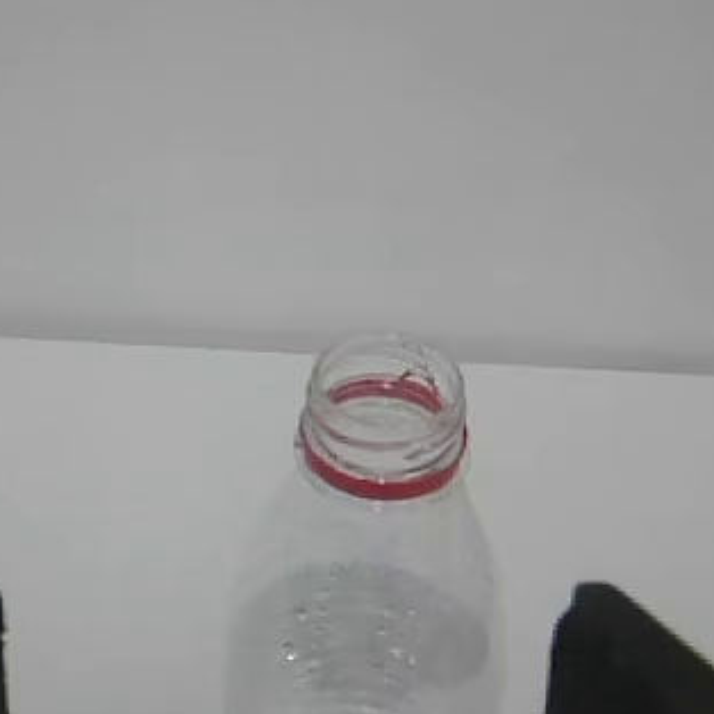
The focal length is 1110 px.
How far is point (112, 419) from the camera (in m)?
0.53
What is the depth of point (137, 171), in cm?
52.7
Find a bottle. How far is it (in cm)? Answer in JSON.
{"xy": [362, 676], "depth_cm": 22.7}
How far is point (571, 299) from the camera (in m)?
0.56
